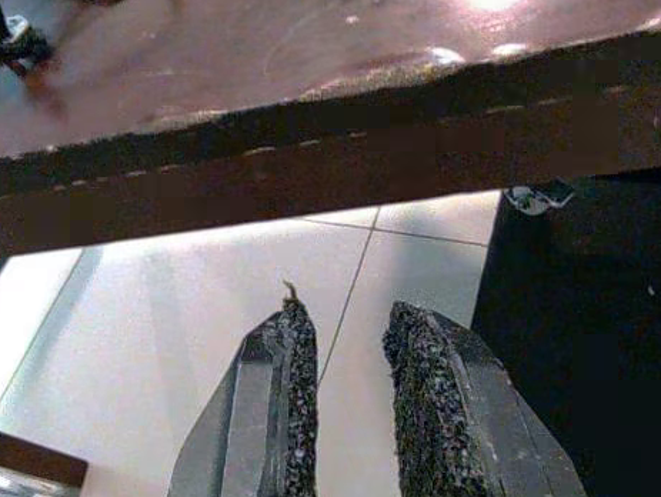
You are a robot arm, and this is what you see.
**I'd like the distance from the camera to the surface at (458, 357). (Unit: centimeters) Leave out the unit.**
8.6

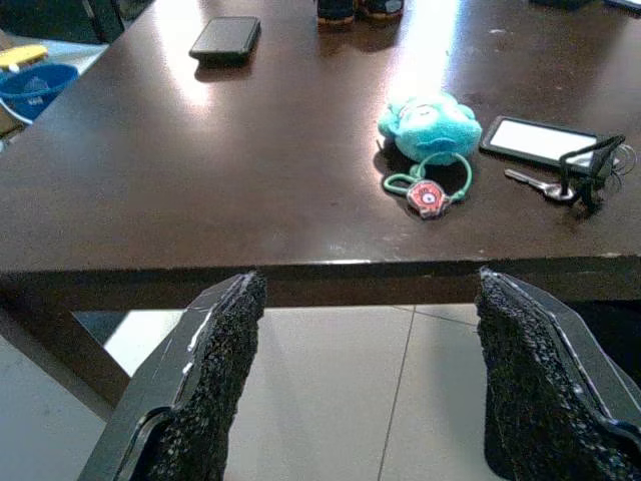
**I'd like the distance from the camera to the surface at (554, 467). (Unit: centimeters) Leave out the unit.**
7.0

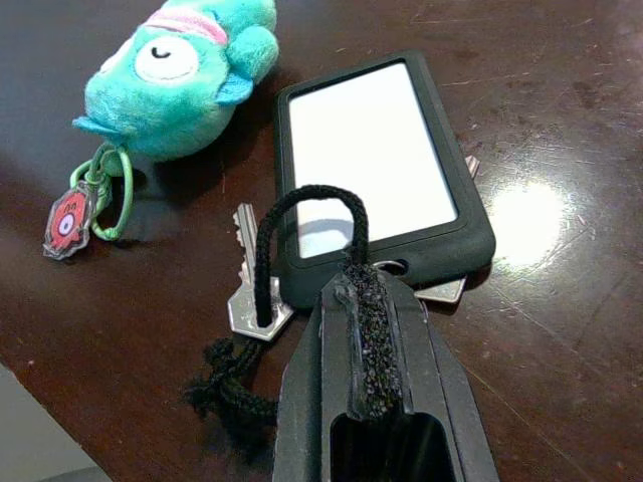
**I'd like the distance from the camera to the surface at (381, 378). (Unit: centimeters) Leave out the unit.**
7.0

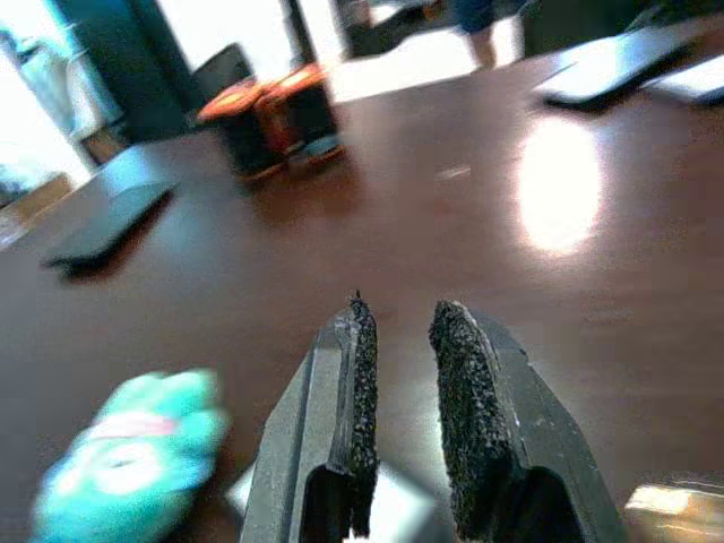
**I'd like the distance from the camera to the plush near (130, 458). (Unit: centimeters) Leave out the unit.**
19.5

